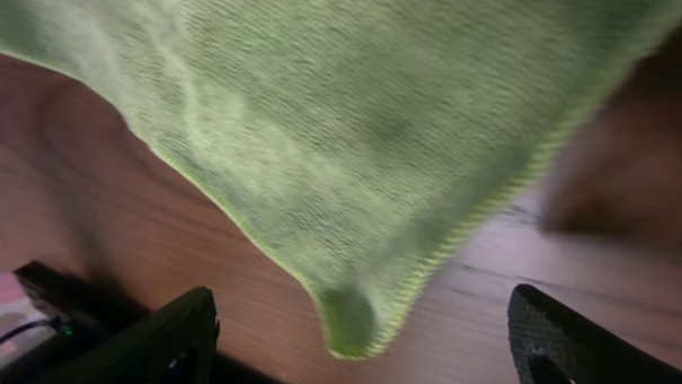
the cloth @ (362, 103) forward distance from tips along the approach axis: 4.4 centimeters
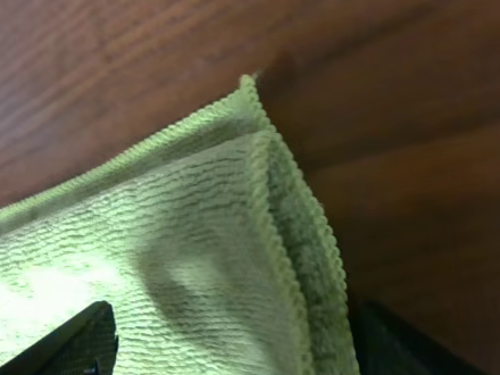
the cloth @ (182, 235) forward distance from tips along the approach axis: 1.3 centimeters
